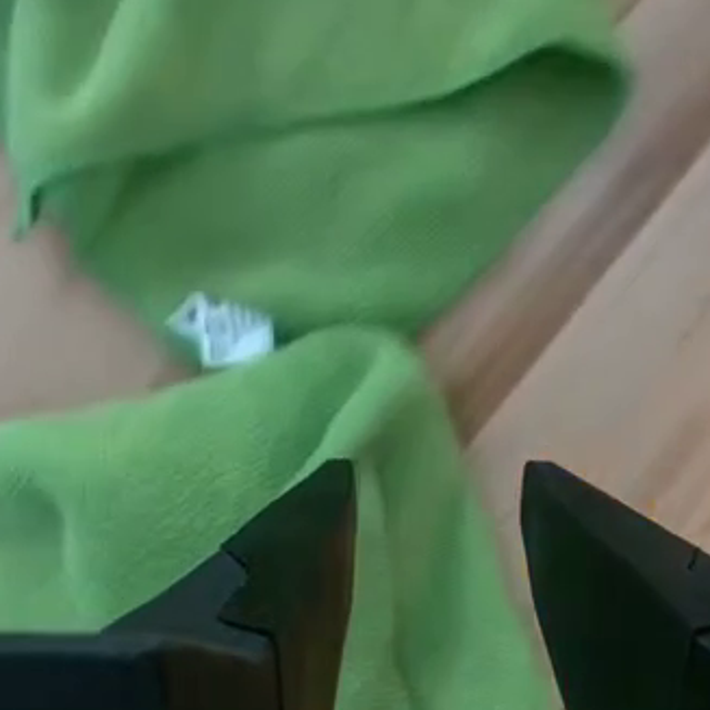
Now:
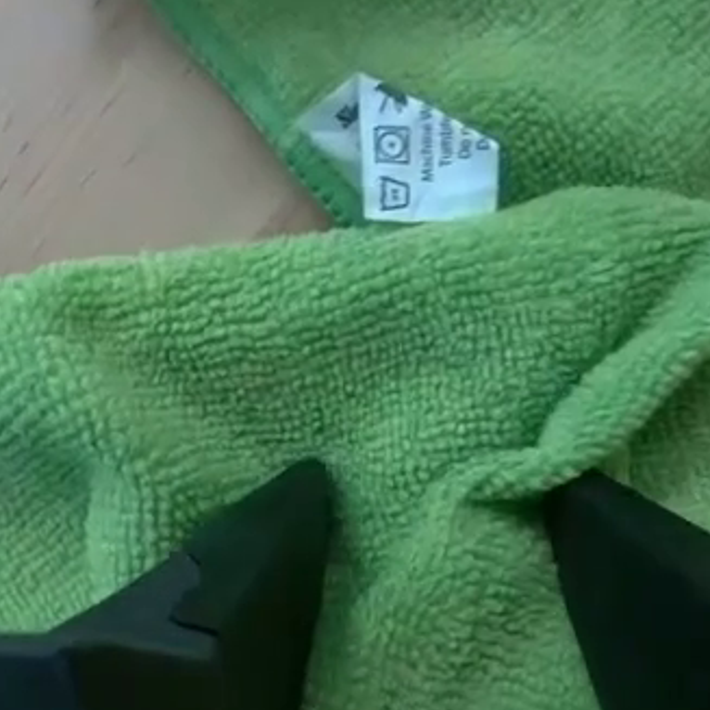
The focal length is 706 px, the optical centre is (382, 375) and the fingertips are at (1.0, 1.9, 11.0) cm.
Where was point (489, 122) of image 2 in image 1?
[270, 305]
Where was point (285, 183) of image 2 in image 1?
[162, 350]
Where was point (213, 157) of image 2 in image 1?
[123, 340]
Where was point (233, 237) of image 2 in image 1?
[137, 381]
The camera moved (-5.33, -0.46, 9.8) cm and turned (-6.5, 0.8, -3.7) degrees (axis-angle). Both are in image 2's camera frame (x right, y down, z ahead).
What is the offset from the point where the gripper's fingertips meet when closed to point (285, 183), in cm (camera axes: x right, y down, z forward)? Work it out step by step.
In image 1: (162, 350)
Lens distortion: small
With the camera's turn undone = (162, 350) rotated by (6.5, -0.8, 3.7) degrees = (153, 254)
Shift in x = 153 − 285 = -132 px
Pixels from centre = 153 − 382 = -229 px
Depth = (focal length × move right − pixels from centre × move ahead) ÷ shift = (706 × (-5.33) − (-229) × 9.8) ÷ (-132) = (-3762.98 − (-2244.2)) ÷ (-132) = -1518.78 ÷ (-132) = 11.5 cm
Right of the camera = (x − centre x) × depth ÷ focal length = (285 − 382) × 11.5 ÷ 706 = -1.6 cm
Down from the camera = (y − centre y) × depth ÷ focal length = (183 − 375) × 11.5 ÷ 706 = -3.1 cm
Offset = (right, down, depth) − fingertips = (-1.6, -3.1, 11.5) − (1.0, 1.9, 11.0) = (-2.6, -5.0, 0.5) cm
Is that point where the fingertips would close? no
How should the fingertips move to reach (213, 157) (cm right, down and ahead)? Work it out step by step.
In image 1: (123, 340)
Lens distortion: small
With the camera's turn undone = (123, 340) rotated by (6.5, -0.8, 3.7) degrees = (114, 241)
Shift in x = 114 − 213 = -99 px
Pixels from centre = 114 − 382 = -268 px
Depth = (focal length × move right − pixels from centre × move ahead) ÷ shift = (706 × (-5.33) − (-268) × 9.8) ÷ (-99) = (-3762.98 − (-2626.4)) ÷ (-99) = -1136.58 ÷ (-99) = 11.5 cm
Right of the camera = (x − centre x) × depth ÷ focal length = (213 − 382) × 11.5 ÷ 706 = -2.8 cm
Down from the camera = (y − centre y) × depth ÷ focal length = (157 − 375) × 11.5 ÷ 706 = -3.6 cm
Offset = (right, down, depth) − fingertips = (-2.8, -3.6, 11.5) − (1.0, 1.9, 11.0) = (-3.8, -5.5, 0.5) cm
Is that point where the fingertips would close? no
